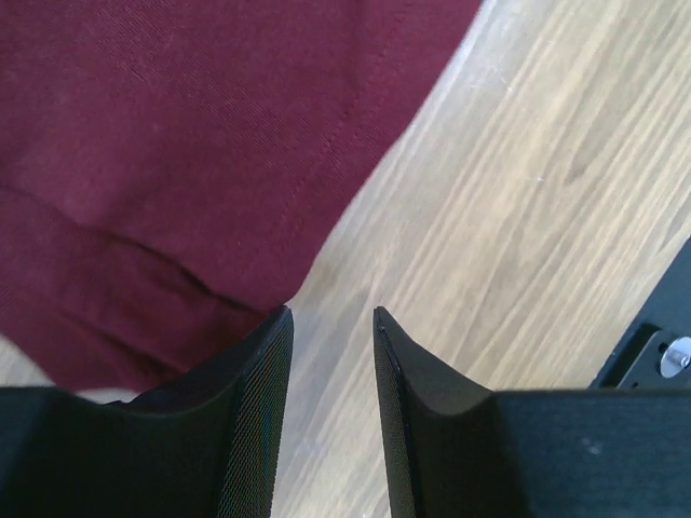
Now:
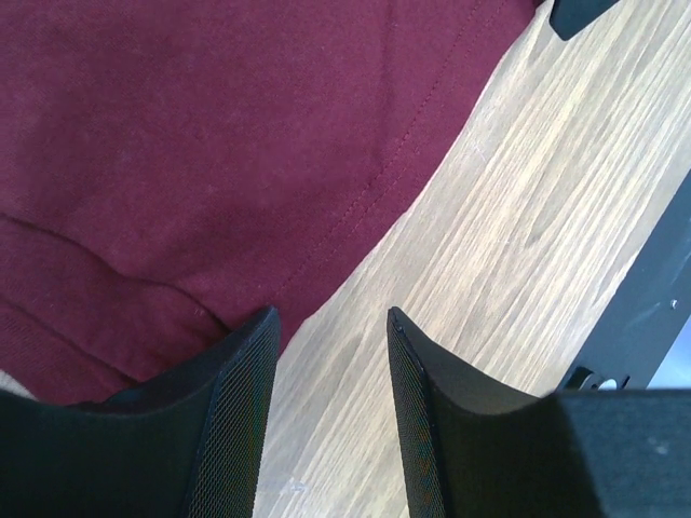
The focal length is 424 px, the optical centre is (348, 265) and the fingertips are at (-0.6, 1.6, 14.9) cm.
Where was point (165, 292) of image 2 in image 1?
[137, 250]
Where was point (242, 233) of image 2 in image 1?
[206, 180]
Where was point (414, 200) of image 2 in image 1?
[404, 129]
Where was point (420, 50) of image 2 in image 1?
out of view
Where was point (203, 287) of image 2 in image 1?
[178, 247]
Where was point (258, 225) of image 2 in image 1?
[222, 169]
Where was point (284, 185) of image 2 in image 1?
[241, 118]
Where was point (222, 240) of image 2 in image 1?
[185, 188]
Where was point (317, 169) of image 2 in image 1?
[278, 98]
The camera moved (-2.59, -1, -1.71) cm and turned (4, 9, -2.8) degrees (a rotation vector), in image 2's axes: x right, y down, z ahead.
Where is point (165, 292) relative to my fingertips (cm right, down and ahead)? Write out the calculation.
In image 1: (137, 250)
Lens distortion: small
Corrected for the turn = (137, 250) rotated by (-4, -9, 2.8) degrees = (47, 267)
Shift in x = 47 - 165 = -118 px
Pixels from centre = 47 - 348 = -301 px
Depth = (focal length * move right - pixels from centre * move ahead) / shift = (424 * (-2.59) - (-301) * (-1.71)) / (-118) = (-1098.16 - 514.71) / (-118) = -1612.87 / (-118) = 13.7 cm
Right of the camera = (x - centre x) * depth / focal length = (165 - 348) * 13.7 / 424 = -5.9 cm
Down from the camera = (y - centre y) * depth / focal length = (292 - 265) * 13.7 / 424 = 0.9 cm
Offset = (right, down, depth) - fingertips = (-5.9, 0.9, 13.7) - (-0.6, 1.6, 14.9) = (-5.3, -0.7, -1.2) cm
Would the fingertips close on that exact spot? no
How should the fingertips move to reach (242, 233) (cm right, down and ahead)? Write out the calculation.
In image 1: (206, 180)
Lens distortion: small
Corrected for the turn = (206, 180) rotated by (-4, -9, 2.8) degrees = (134, 197)
Shift in x = 134 - 242 = -108 px
Pixels from centre = 134 - 348 = -214 px
Depth = (focal length * move right - pixels from centre * move ahead) / shift = (424 * (-2.59) - (-214) * (-1.71)) / (-108) = (-1098.16 - 365.94) / (-108) = -1464.1 / (-108) = 13.6 cm
Right of the camera = (x - centre x) * depth / focal length = (242 - 348) * 13.6 / 424 = -3.4 cm
Down from the camera = (y - centre y) * depth / focal length = (233 - 265) * 13.6 / 424 = -1.0 cm
Offset = (right, down, depth) - fingertips = (-3.4, -1.0, 13.6) - (-0.6, 1.6, 14.9) = (-2.8, -2.6, -1.3) cm
Would the fingertips close on that exact spot? no
